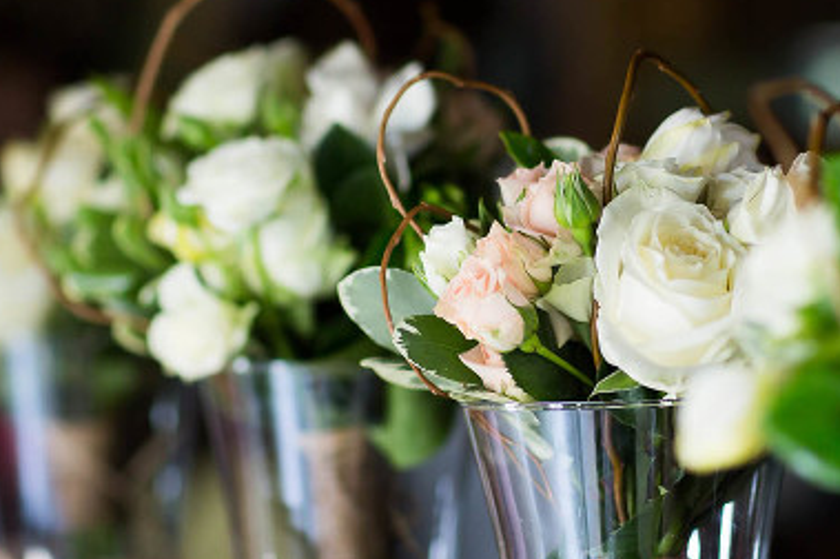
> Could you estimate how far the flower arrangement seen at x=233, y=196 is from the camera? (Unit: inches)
37.5 inches
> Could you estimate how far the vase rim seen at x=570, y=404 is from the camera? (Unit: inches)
32.2 inches
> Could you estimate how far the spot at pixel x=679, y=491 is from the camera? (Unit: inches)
32.5 inches
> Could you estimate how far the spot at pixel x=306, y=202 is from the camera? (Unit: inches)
38.1 inches
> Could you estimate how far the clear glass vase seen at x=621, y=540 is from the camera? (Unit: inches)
32.7 inches
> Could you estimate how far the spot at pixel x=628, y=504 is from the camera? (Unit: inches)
32.6 inches
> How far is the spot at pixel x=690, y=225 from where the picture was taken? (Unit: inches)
31.4 inches
